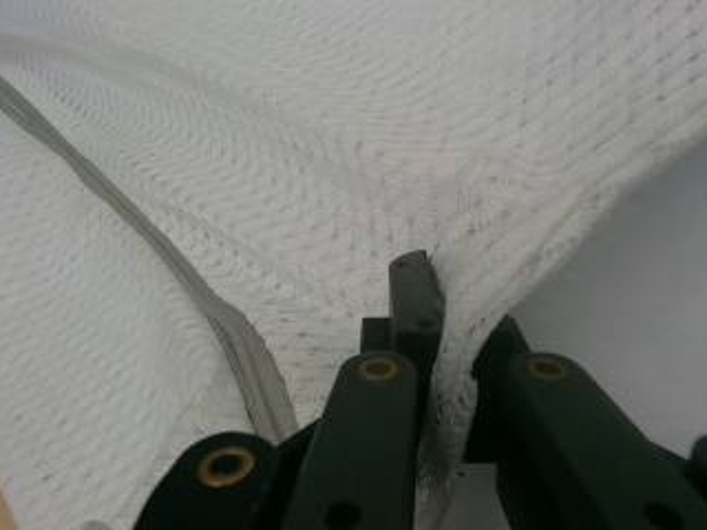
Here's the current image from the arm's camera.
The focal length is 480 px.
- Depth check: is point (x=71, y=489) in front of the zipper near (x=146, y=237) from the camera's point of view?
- yes
